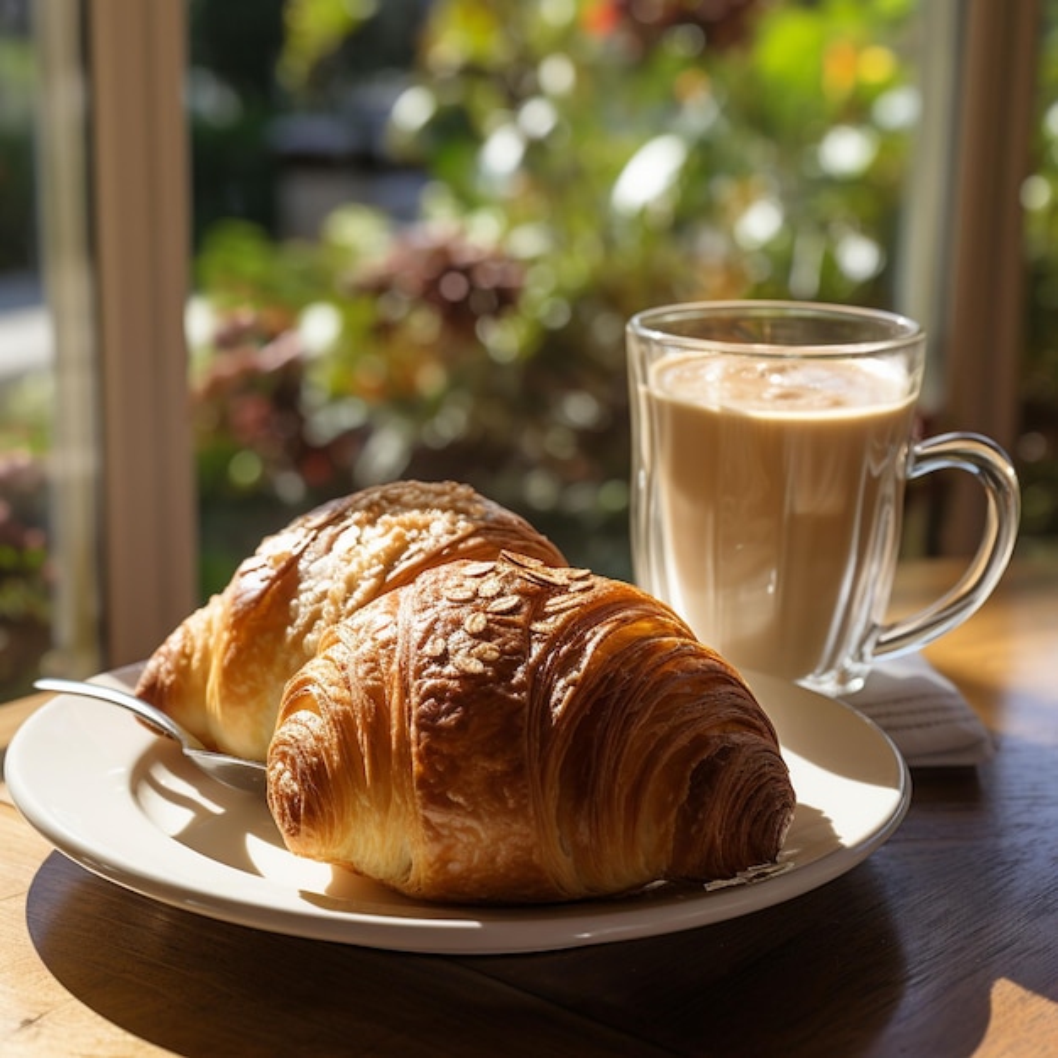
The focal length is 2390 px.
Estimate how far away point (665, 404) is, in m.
0.761
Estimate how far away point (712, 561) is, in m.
0.763
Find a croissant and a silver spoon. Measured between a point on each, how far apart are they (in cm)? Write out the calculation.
Croissant: pixel (526, 741), depth ≈ 58.5 cm
Silver spoon: pixel (171, 730), depth ≈ 66.7 cm
Offset across the image ≈ 9.9 cm
Depth offset = 66.7 − 58.5 = 8.2 cm
Total distance = √(offset across the image² + depth offset²) = √(9.9² + 8.2²) = 12.9 cm
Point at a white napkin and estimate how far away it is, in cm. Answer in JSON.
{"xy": [923, 714], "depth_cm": 73.7}
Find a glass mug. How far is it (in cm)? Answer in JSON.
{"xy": [793, 484], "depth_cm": 75.1}
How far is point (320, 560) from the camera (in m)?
0.677
